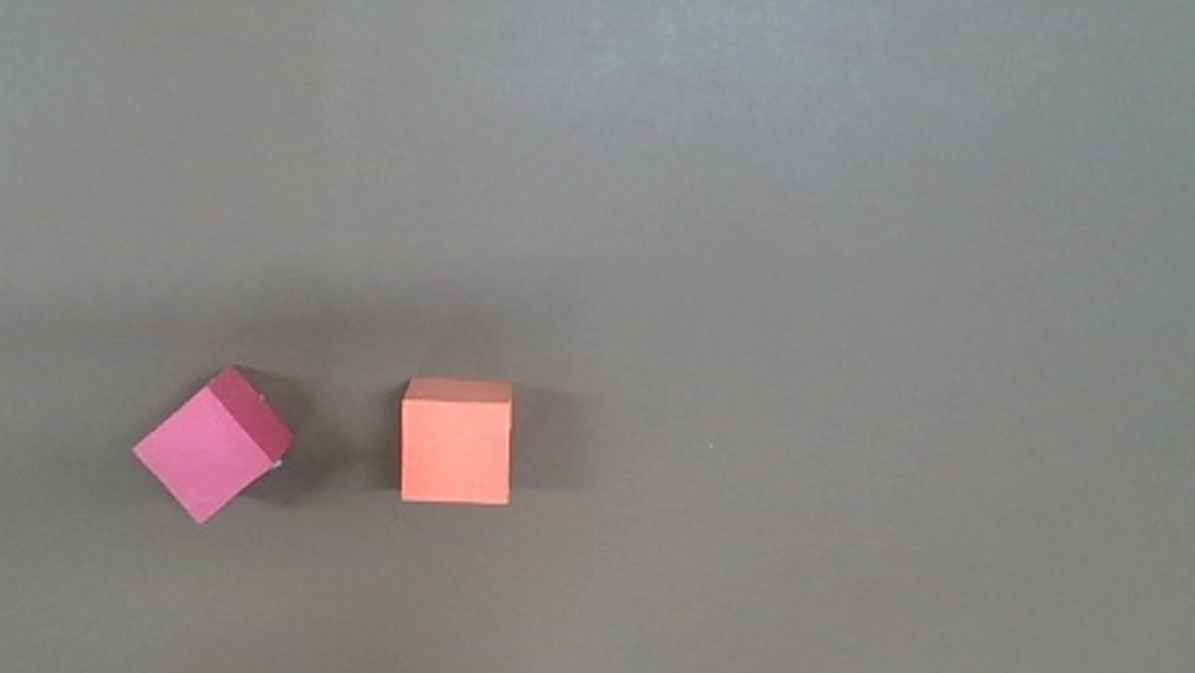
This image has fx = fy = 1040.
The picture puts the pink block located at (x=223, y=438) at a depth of 58.8 centimetres.
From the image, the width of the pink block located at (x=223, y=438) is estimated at 7.2 centimetres.
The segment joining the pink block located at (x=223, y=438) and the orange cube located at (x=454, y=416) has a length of 13.1 centimetres.
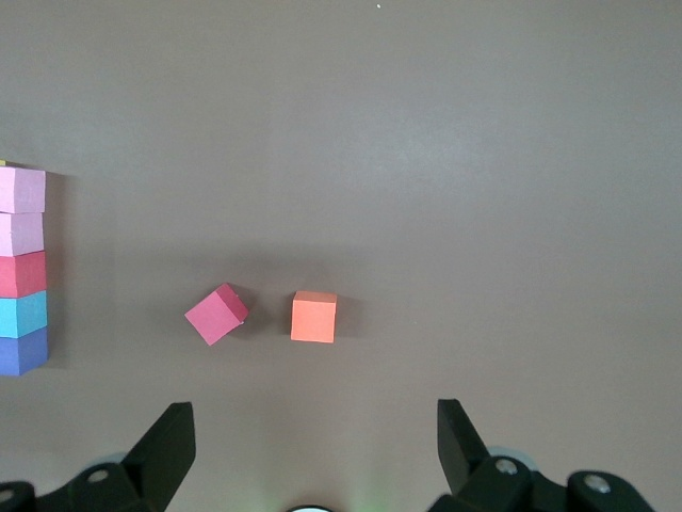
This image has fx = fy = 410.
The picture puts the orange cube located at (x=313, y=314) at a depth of 58.9 centimetres.
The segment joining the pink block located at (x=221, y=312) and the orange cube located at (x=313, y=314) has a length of 13.2 centimetres.
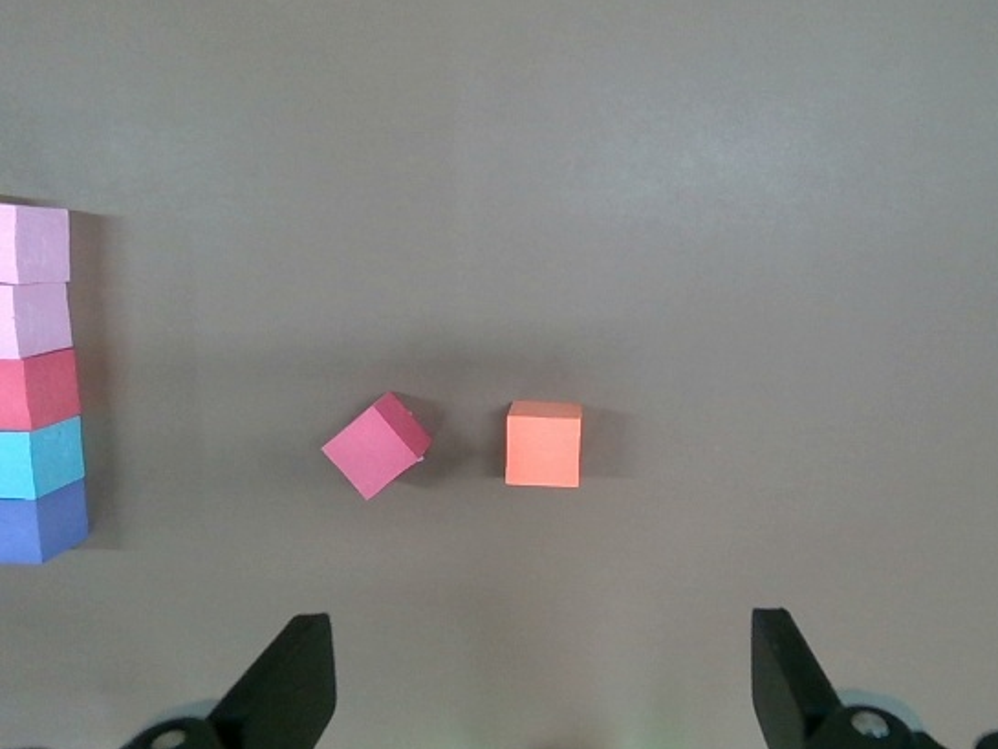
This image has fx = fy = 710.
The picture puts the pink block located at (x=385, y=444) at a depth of 58.6 centimetres.
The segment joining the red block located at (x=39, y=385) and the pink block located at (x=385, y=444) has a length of 30.0 centimetres.
